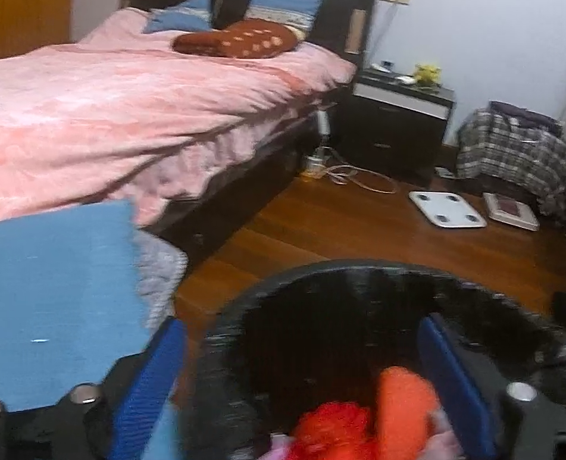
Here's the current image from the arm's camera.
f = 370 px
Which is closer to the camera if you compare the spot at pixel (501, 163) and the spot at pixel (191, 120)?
The spot at pixel (191, 120) is nearer.
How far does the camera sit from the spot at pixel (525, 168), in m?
Close to 1.53 meters.
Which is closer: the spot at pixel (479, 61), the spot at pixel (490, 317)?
Pretty sure it's the spot at pixel (490, 317).
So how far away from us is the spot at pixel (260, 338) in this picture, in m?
Maybe 0.29 meters.
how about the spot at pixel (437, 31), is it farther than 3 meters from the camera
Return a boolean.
false
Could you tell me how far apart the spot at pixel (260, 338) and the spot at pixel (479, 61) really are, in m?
Around 1.94 meters, point to point.
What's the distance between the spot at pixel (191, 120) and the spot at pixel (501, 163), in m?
My estimate is 1.49 meters.
